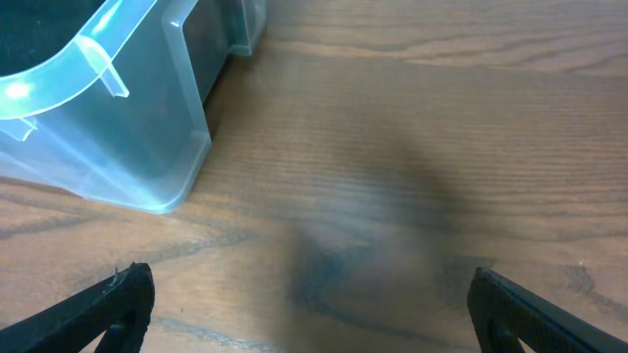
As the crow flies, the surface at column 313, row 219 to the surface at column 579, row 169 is 203 mm.
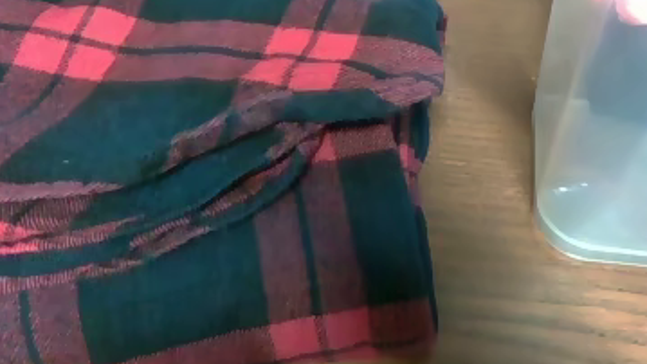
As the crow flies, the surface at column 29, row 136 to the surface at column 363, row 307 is 113 mm.
